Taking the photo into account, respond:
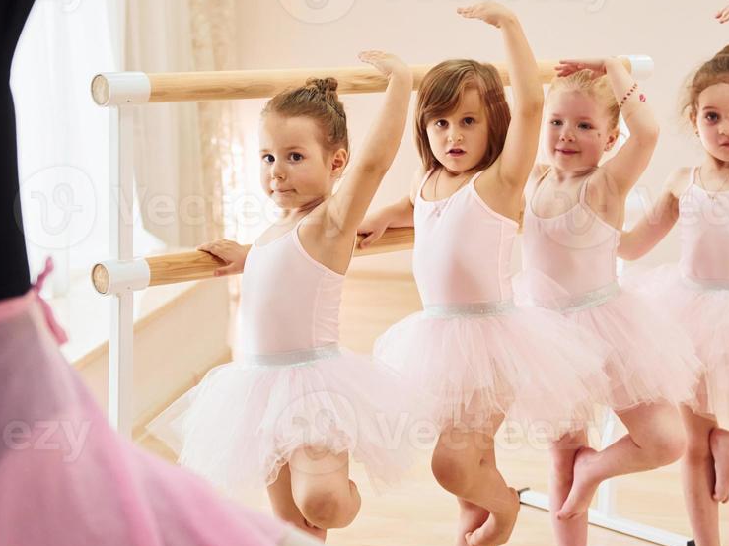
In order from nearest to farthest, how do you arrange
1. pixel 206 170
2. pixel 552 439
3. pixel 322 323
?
pixel 322 323, pixel 552 439, pixel 206 170

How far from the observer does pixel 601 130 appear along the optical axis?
228 cm

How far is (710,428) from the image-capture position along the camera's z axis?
2.44 m

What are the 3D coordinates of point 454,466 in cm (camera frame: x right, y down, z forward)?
(14, 31, 203)

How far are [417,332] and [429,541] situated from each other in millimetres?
770

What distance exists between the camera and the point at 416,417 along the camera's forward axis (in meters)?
1.90

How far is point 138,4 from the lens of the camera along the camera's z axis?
4212mm

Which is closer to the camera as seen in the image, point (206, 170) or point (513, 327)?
point (513, 327)

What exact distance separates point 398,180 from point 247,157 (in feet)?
2.10

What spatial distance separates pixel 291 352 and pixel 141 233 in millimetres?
2449

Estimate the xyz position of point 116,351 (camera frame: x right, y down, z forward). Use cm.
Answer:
(-36, 11, 186)

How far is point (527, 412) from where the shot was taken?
2024 millimetres

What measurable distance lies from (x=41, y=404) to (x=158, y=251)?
3.65 m

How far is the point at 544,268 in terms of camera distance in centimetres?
227

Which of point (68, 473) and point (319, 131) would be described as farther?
point (319, 131)

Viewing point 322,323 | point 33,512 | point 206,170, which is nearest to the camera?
point 33,512

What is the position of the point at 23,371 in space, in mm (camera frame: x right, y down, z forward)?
(-204, 59, 760)

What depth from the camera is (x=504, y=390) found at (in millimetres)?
2008

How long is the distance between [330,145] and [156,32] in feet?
8.14

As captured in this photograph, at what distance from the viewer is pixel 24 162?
3.47 meters

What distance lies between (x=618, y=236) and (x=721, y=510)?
0.93 meters

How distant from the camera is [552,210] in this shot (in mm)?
2274

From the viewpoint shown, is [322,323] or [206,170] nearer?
[322,323]
